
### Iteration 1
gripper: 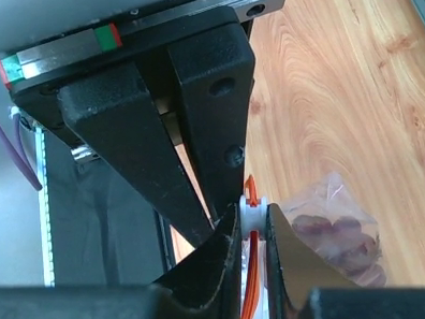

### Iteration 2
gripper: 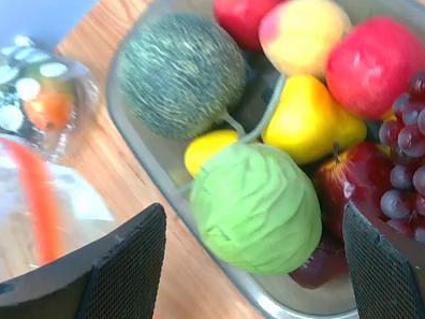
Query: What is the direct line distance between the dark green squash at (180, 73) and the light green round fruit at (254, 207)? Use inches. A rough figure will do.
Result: Just about 6 inches.
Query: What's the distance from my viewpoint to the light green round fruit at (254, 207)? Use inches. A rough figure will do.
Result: Close to 10 inches.
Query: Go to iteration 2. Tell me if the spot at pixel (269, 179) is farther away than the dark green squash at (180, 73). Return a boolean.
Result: false
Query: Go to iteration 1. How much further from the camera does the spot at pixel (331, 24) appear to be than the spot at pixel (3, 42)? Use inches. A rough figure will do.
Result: by 14 inches
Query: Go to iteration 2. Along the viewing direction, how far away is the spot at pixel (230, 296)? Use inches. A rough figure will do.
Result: It's 16 inches away.
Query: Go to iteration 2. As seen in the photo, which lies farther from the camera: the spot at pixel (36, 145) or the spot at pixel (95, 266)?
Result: The spot at pixel (36, 145).
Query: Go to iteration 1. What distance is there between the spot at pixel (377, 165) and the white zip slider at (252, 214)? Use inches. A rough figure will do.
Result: I get 12 inches.
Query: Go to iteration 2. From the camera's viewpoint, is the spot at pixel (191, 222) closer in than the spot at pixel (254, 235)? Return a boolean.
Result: false
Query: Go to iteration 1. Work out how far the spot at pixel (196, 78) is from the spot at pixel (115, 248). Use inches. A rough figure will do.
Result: About 14 inches, straight-line.
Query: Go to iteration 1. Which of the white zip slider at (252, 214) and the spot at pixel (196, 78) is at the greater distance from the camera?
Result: The white zip slider at (252, 214) is further.
